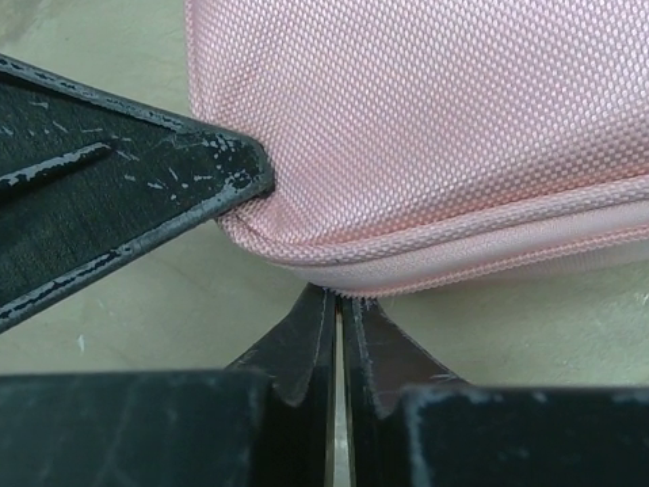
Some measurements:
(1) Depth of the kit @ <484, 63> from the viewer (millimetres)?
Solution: Roughly 102mm.
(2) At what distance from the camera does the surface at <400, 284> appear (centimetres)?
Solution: Roughly 11.8cm.
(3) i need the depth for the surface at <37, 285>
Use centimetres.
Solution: Roughly 10.5cm.
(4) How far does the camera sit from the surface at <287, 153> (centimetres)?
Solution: Roughly 12.2cm.
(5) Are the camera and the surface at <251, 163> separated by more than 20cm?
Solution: No.
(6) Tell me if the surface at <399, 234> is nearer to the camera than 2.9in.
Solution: No.
